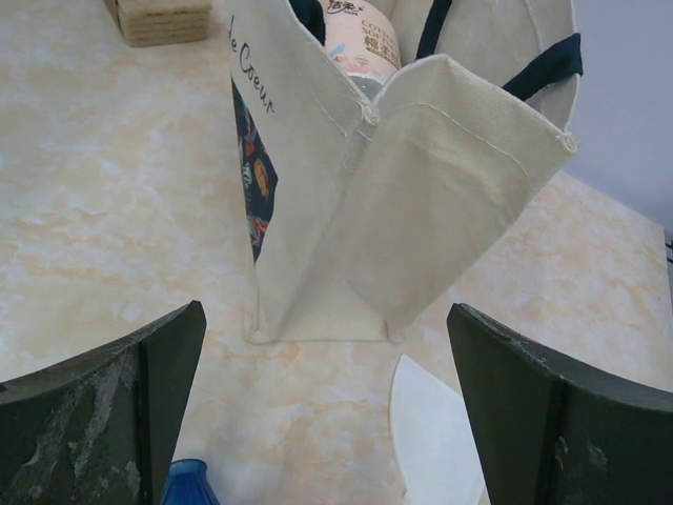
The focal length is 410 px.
In terms of distance to the camera, which is greater: point (480, 154) or point (130, 425)?
Answer:
point (480, 154)
For the log: distance between point (480, 154) and point (432, 187) (m)?
Answer:
0.038 m
how far point (283, 194) from point (494, 471)
I need it in m.
Answer:
0.189 m
Judging from the image, how far is point (481, 247) from point (343, 280) (m)?
Answer:
0.125 m
Need to know the nearer one: point (494, 471) or point (283, 194).
Answer:
point (494, 471)
In terms of distance to the camera, which is greater: point (432, 187) or point (343, 280)?
Answer:
point (343, 280)
